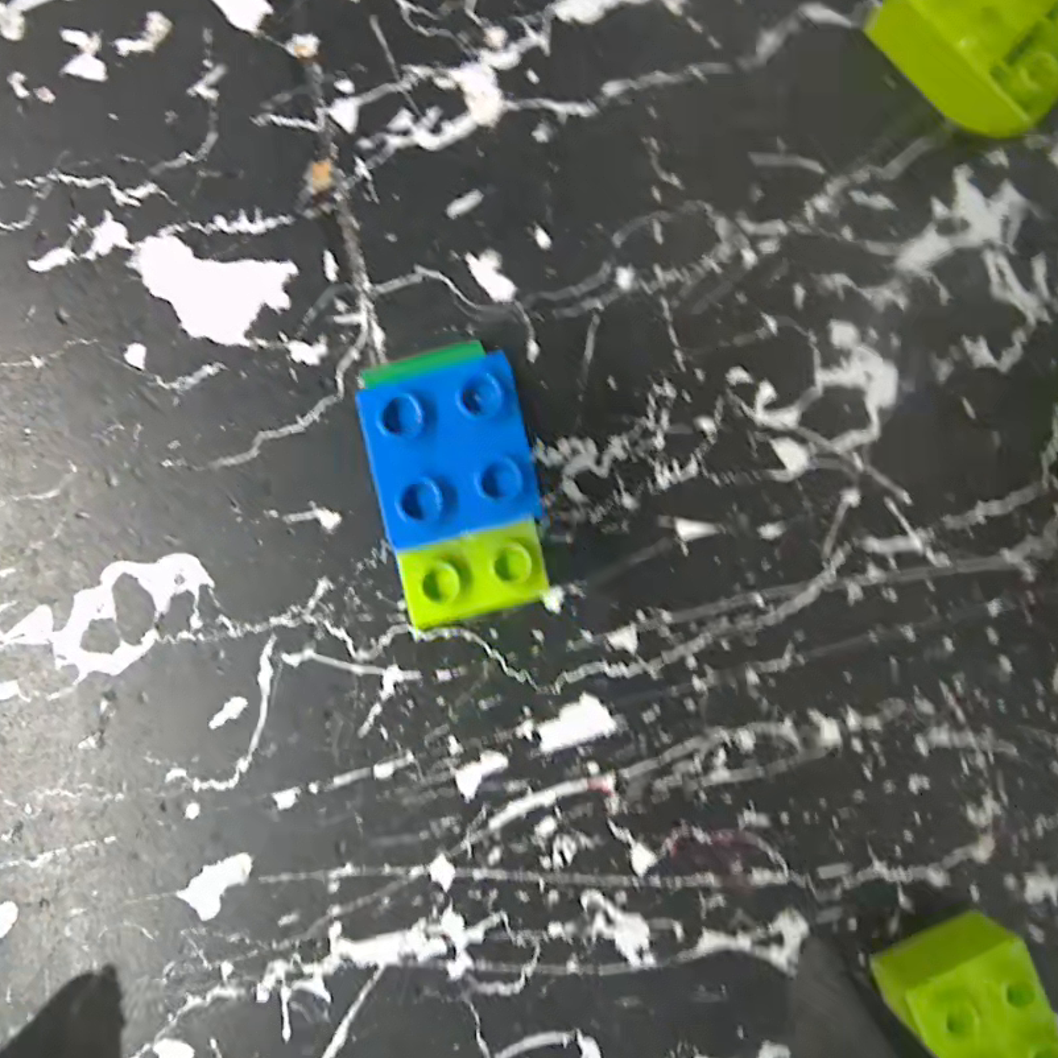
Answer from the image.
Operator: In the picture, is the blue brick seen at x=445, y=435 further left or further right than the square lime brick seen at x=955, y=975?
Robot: Left
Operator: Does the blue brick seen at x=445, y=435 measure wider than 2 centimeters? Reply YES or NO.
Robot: YES
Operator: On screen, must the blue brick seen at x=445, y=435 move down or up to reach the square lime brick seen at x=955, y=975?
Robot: Down
